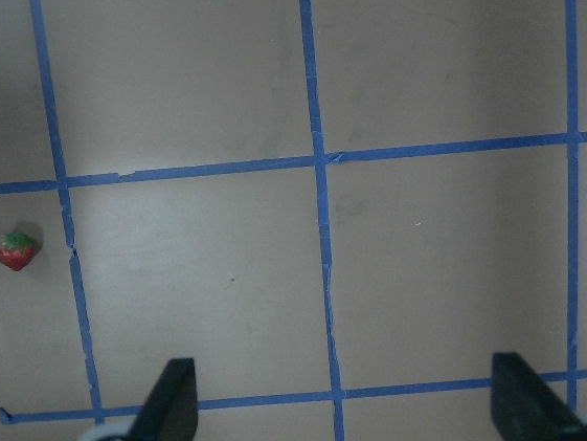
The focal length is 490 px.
what's the side-to-side gap from the fingers to the small red strawberry
Answer in a sentence.
Answer:
It's 27.7cm left.
How far in front of the end effector tip, along its axis, is the small red strawberry? Tell me briefly.
Answer:
Still 27.5cm.
